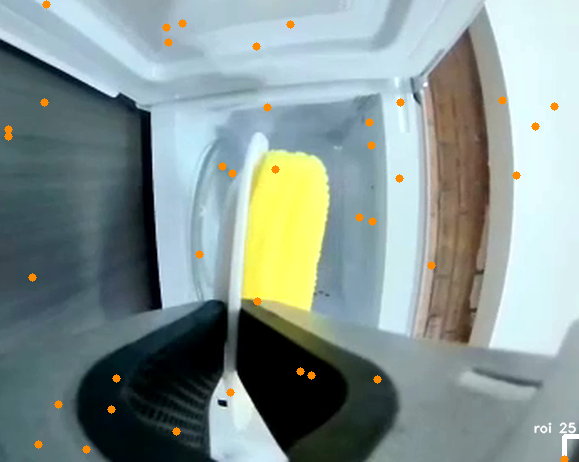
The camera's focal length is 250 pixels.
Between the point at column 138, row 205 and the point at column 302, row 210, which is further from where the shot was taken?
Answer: point at column 138, row 205
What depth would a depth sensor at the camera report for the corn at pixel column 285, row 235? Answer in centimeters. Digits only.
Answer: 14.0
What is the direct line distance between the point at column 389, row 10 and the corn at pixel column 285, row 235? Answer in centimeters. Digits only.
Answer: 12.9
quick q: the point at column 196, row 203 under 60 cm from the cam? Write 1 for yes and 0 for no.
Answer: 1
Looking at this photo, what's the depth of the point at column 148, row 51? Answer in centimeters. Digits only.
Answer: 11.1
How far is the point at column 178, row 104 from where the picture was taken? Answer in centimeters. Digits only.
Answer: 18.5
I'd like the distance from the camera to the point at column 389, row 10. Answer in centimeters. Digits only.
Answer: 9.6
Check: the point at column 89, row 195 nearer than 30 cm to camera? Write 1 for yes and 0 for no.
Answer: 1
